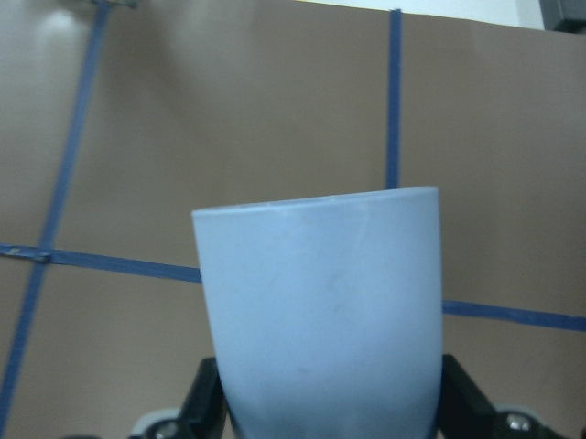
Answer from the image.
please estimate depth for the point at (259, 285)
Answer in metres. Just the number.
0.117
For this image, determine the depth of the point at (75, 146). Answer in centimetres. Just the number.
32.0
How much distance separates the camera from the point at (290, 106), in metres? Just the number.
0.330
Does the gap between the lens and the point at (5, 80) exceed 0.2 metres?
yep
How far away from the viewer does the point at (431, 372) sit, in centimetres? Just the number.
13.7
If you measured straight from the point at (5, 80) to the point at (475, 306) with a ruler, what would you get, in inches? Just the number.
15.4
